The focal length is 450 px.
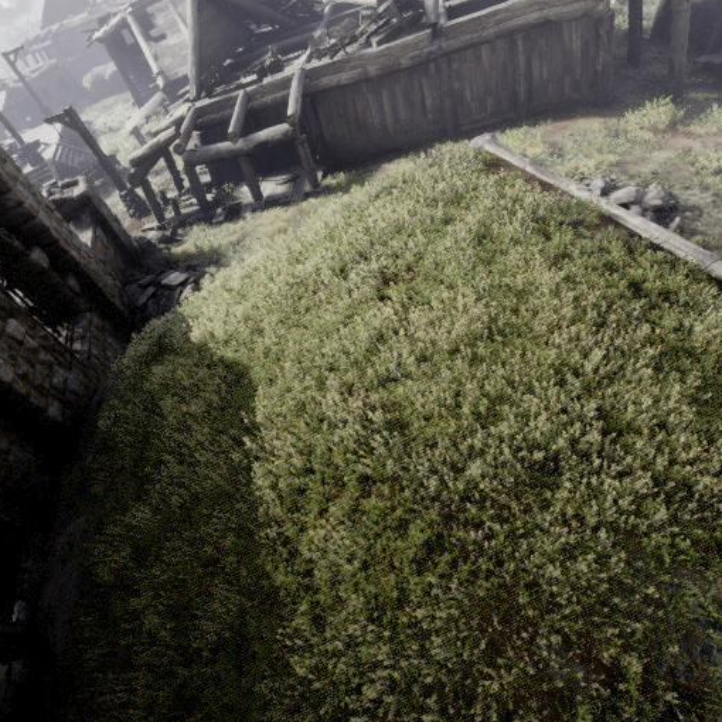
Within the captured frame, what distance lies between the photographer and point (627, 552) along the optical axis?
2.87 m

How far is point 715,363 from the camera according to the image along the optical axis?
11.8ft

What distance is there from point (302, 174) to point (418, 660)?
17.1m

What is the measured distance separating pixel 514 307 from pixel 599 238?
5.00 ft

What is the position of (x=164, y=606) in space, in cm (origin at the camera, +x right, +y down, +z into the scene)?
(-162, 202, 368)

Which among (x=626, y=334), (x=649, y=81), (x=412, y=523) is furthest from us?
(x=649, y=81)

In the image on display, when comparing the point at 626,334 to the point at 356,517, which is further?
the point at 626,334

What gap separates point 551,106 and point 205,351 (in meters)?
15.7

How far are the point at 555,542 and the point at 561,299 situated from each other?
84.7 inches

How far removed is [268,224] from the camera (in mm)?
14890

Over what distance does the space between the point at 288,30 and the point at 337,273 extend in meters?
20.6

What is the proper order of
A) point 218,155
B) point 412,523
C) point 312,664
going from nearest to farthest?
point 312,664, point 412,523, point 218,155

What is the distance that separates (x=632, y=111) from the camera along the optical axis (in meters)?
15.0

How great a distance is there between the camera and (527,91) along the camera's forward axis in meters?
15.3

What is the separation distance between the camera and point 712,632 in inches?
98.9

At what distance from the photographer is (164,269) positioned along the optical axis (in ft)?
50.9

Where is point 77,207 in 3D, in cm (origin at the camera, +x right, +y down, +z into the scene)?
(-898, -486, 1364)

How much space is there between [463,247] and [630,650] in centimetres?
367

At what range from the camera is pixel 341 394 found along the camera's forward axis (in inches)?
165

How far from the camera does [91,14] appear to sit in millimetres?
44543

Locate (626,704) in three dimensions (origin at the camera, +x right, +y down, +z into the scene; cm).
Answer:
(139, 181, 253)

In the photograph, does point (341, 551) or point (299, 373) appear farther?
point (299, 373)
